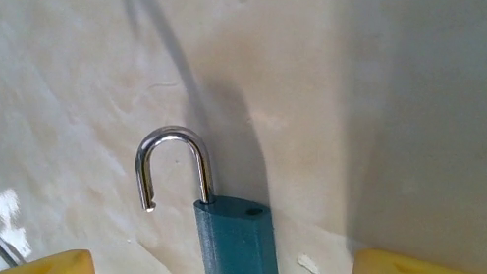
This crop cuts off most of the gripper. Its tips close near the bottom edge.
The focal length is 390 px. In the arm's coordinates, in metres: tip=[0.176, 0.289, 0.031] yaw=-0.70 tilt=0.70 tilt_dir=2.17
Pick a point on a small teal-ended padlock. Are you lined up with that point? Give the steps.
Small teal-ended padlock: at (235, 226)
Where the gripper would land if it went straight down: (254, 244)
Offset right in the picture ≈ -0.005 m
Offset up in the picture ≈ 0.003 m
Picture right, in the arm's axes = (cos(yaw), sin(yaw)) = (cos(-0.70), sin(-0.70)) = (0.765, -0.644)
Picture up, in the arm's axes = (-sin(yaw), cos(yaw)) = (0.644, 0.765)
Move = offset right * picture right + offset up * picture up = -0.005 * (0.765, -0.644) + 0.003 * (0.644, 0.765) = (-0.002, 0.006) m
Goal = tip + move = (0.176, 0.289) + (-0.002, 0.006) = (0.174, 0.295) m
Distance to move = sqrt((-0.002)^2 + 0.006^2) = 0.006 m
Lined up (within 0.02 m)? 0.006 < 0.02, so yes
